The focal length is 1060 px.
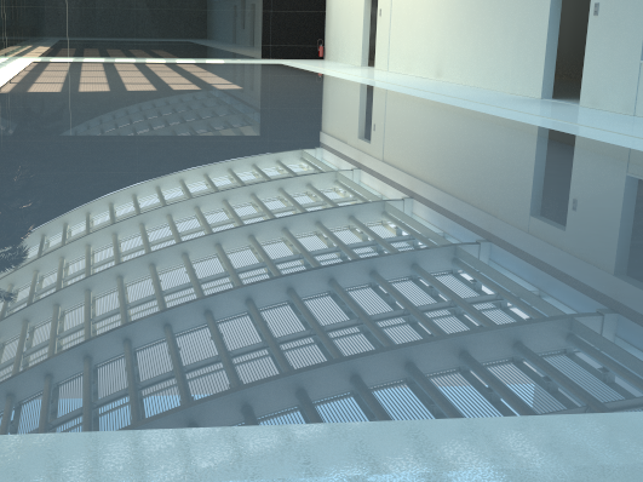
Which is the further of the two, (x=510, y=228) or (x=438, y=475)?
(x=510, y=228)

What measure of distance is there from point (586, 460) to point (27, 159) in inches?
348

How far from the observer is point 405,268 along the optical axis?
6.70 metres

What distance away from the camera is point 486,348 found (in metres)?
5.07

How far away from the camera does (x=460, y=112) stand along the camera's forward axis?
18.9 m

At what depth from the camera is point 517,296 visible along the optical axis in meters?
6.09

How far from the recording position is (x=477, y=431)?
397cm

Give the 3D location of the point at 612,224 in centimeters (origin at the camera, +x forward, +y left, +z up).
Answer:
(843, -224, 11)

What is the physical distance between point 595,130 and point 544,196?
6547mm

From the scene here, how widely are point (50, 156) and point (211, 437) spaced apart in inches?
330

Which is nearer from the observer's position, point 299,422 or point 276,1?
point 299,422

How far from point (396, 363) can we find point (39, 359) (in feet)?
5.28

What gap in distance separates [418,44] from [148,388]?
2663cm

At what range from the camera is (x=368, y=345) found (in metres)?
5.03

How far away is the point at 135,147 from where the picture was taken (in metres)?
12.7

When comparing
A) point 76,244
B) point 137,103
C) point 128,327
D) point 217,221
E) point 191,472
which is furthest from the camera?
point 137,103

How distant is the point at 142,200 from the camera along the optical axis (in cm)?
894

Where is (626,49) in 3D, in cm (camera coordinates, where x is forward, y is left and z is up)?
(1859, -508, 316)

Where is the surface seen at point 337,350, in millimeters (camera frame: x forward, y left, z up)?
(4938, -74, -514)

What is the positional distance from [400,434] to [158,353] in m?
1.39

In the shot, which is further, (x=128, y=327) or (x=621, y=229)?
(x=621, y=229)

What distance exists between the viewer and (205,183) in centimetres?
997

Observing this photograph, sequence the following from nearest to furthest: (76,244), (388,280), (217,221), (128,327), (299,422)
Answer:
(299,422) → (128,327) → (388,280) → (76,244) → (217,221)
